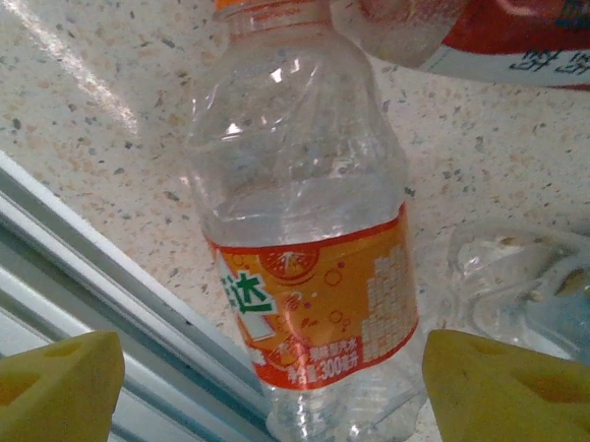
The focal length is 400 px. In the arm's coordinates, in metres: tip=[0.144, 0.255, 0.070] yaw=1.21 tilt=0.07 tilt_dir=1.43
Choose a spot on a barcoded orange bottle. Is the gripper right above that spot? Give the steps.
Barcoded orange bottle: at (297, 158)
Where the gripper would land: (269, 329)
Offset right in the picture ≈ 0.007 m
Offset up in the picture ≈ 0.041 m
Picture right, in the arm's axes = (cos(yaw), sin(yaw)) = (cos(1.21), sin(1.21)) = (0.353, 0.936)
Picture up, in the arm's axes = (-sin(yaw), cos(yaw)) = (-0.936, 0.353)
Move = offset right × picture right + offset up × picture up = 0.007 × (0.353, 0.936) + 0.041 × (-0.936, 0.353) = (-0.036, 0.021) m
New position = tip + move = (0.144, 0.255) + (-0.036, 0.021) = (0.108, 0.276) m
Distance to move = √((-0.036)² + 0.021²) = 0.042 m
Lined up (within 0.02 m)? 0.042 ≥ 0.02, so no
